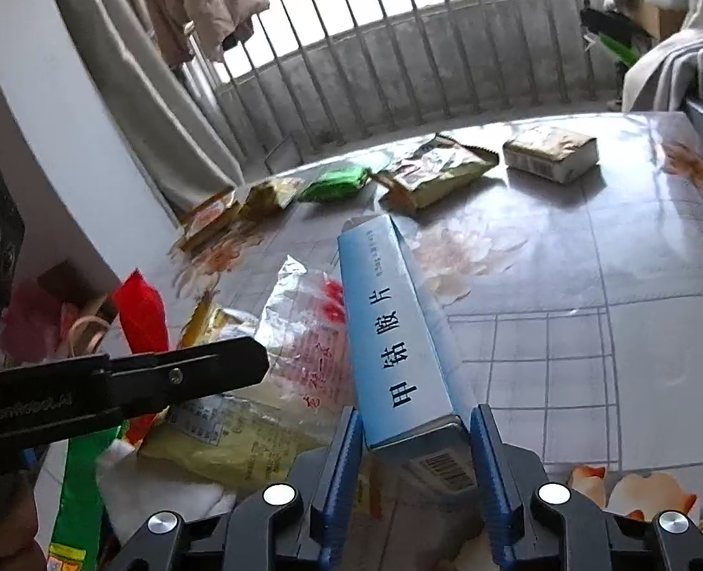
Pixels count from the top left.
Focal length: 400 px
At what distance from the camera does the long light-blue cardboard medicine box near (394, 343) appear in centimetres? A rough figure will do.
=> 14 cm
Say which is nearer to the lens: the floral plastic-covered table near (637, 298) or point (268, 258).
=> the floral plastic-covered table near (637, 298)
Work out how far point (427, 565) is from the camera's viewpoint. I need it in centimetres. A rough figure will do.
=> 13 cm
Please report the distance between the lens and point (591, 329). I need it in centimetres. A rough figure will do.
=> 18 cm
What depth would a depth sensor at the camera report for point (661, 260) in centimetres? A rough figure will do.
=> 19 cm
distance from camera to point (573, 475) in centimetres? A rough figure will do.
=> 13 cm
